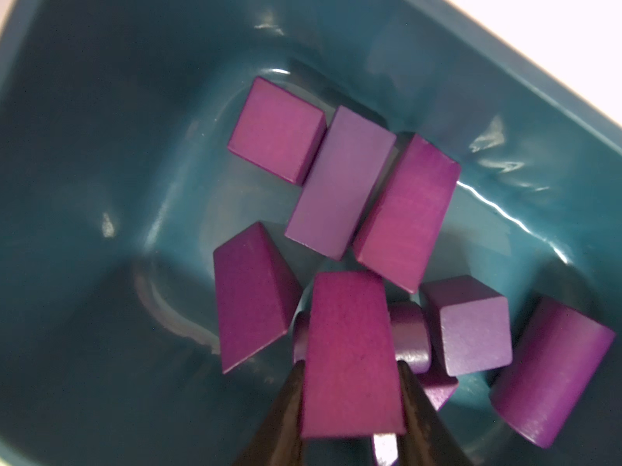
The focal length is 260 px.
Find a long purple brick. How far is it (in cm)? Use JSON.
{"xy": [396, 238], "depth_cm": 11.7}
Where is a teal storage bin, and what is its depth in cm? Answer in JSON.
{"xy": [113, 190], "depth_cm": 10.4}
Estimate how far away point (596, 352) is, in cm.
12.0
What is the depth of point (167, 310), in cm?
13.3
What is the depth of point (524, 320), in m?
0.145
